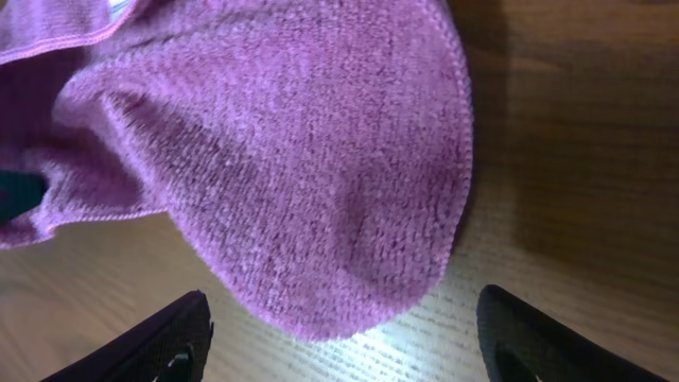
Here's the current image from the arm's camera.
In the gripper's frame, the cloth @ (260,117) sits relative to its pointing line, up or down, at 0.04 metres up.
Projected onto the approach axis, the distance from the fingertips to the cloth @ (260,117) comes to 0.08 metres.
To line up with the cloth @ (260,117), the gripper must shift left.
